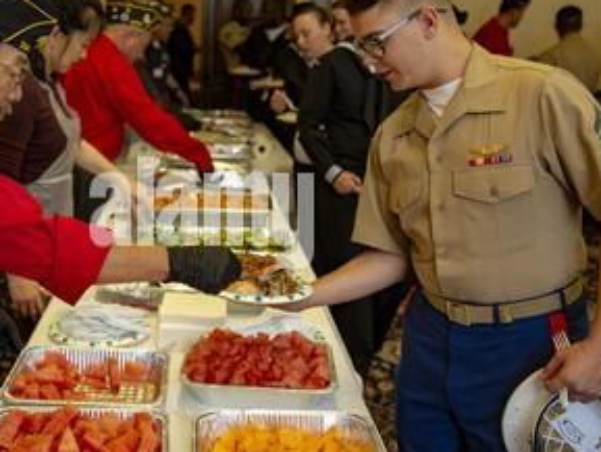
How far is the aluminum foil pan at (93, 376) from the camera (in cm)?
168.4
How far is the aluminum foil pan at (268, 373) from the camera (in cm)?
155.9
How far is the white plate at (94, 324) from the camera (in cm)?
183.0
